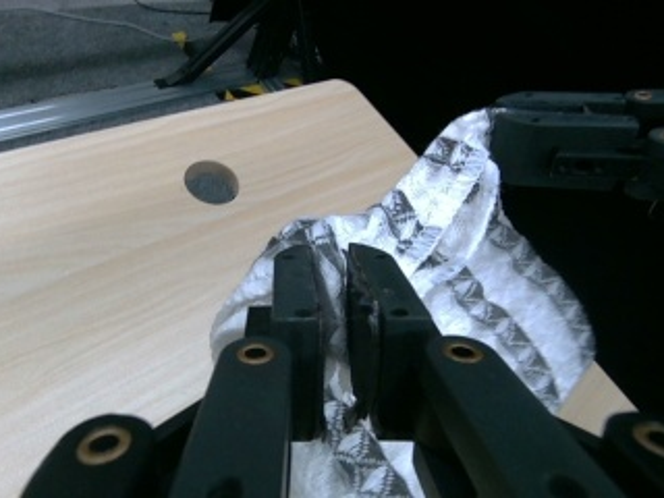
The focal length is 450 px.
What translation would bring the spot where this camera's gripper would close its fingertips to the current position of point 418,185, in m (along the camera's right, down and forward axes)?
(0.028, -0.028, 0.036)

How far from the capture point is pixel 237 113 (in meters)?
0.45

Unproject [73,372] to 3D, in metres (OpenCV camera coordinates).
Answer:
(-0.165, 0.079, 0.273)

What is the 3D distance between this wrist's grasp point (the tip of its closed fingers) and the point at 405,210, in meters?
0.04

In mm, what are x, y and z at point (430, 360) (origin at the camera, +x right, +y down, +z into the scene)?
(14, 16, 68)

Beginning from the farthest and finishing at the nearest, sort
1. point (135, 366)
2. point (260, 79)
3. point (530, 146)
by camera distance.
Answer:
point (260, 79) > point (135, 366) > point (530, 146)

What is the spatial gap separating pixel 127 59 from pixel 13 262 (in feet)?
3.95

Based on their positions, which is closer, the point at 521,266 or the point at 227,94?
the point at 521,266

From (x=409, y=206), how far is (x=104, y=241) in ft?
0.88

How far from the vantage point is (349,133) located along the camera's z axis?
0.51m

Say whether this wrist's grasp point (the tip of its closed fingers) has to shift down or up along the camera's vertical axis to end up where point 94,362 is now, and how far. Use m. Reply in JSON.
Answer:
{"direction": "down", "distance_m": 0.066}

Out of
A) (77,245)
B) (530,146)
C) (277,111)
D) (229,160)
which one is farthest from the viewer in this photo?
(277,111)

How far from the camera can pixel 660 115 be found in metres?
0.17

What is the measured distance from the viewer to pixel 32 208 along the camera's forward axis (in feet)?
1.03

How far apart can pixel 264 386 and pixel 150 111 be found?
1289 mm

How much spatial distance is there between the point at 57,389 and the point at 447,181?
26.0cm

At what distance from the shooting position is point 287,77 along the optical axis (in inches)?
58.35

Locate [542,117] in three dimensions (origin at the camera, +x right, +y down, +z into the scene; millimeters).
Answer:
(70, -44, 156)

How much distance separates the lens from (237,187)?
0.41 meters

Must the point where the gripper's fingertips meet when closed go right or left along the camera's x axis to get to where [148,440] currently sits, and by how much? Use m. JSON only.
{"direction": "left", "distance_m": 0.023}

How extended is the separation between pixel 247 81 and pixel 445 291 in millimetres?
1384

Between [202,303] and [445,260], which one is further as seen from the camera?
[202,303]

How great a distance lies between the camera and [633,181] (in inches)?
5.87

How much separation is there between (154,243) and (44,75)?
1100mm

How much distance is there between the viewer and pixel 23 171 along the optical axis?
0.33m

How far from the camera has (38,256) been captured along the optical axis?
29.9 cm

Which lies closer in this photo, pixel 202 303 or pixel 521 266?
pixel 521 266
